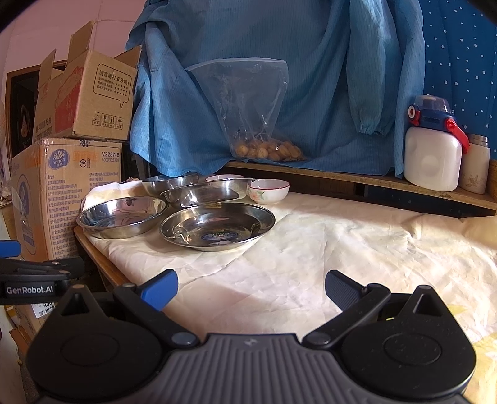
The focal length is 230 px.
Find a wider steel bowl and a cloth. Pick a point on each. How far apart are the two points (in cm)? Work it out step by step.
Wider steel bowl: pixel (233, 188), depth: about 34.8 cm
Cloth: pixel (354, 56), depth: about 32.8 cm
Gap across the image: about 34.5 cm
Depth gap = 34.8 - 32.8 = 2.0 cm
Straight-line distance = sqrt(gap across the image^2 + depth gap^2) = sqrt(34.5^2 + 2.0^2) = 34.6 cm
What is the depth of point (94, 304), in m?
0.063
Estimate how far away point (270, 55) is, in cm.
40.3
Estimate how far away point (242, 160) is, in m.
0.521
